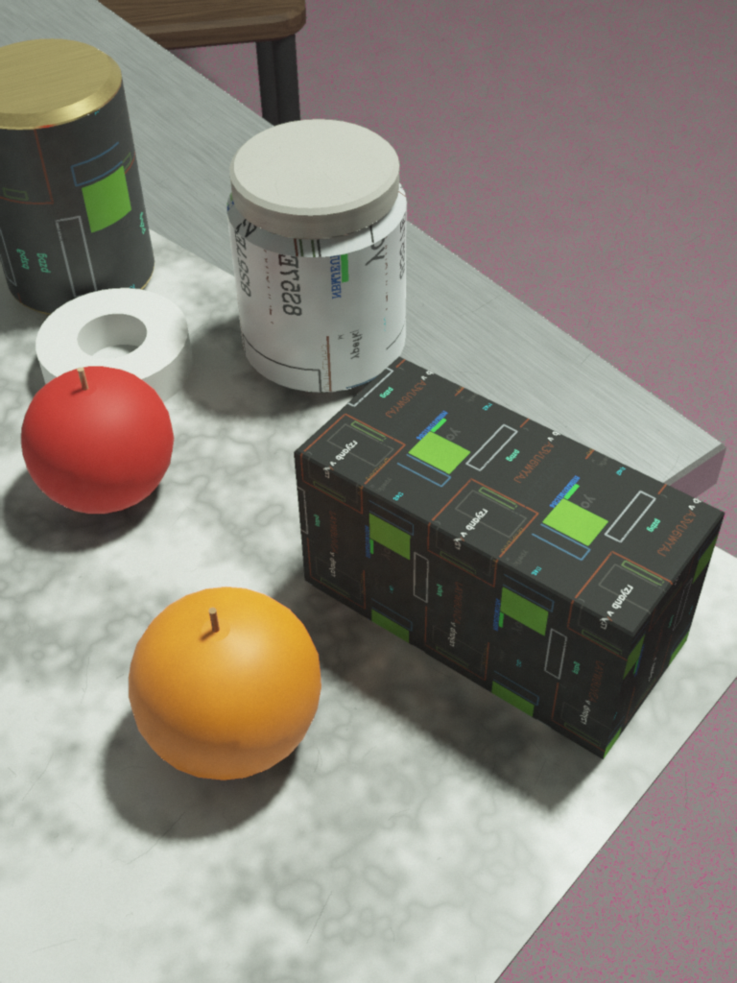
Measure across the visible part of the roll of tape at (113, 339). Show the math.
True size ≈ 7.1 cm
Opposite edges: (41, 328), (191, 352)
Size in the image = √((191 - 41)² + (352 - 328)²) = 152 px
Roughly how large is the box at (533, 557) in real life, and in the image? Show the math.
True size ≈ 15.5 cm
Opposite edges: (318, 429), (681, 646)
Size in the image = √((681 - 318)² + (646 - 429)²) = 423 px
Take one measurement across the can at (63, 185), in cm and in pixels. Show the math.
True size ≈ 11.6 cm
Opposite edges: (38, 39), (83, 294)
Size in the image = √((83 - 38)² + (294 - 39)²) = 259 px
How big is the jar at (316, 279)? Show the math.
True size ≈ 11.7 cm
Opposite edges: (316, 120), (316, 392)
Size in the image = 392 - 120 = 272 px
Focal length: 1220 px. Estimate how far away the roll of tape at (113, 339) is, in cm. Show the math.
Depth = focal length × true size / size in the image = 1220 × 7.1 / 152 = 57.0 cm
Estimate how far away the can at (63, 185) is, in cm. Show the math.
Depth = focal length × true size / size in the image = 1220 × 11.6 / 259 = 54.6 cm
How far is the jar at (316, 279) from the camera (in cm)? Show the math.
Depth = focal length × true size / size in the image = 1220 × 11.7 / 272 = 52.5 cm
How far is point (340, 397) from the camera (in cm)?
55.4
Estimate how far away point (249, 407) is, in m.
0.550
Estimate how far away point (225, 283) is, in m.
0.612
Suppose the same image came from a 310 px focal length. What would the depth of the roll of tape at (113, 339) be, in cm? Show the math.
Depth = focal length × true size / size in the image = 310 × 7.1 / 152 = 14.5 cm
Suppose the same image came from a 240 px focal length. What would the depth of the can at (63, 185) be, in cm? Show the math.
Depth = focal length × true size / size in the image = 240 × 11.6 / 259 = 10.7 cm
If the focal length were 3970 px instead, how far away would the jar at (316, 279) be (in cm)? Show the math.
Depth = focal length × true size / size in the image = 3970 × 11.7 / 272 = 170.8 cm
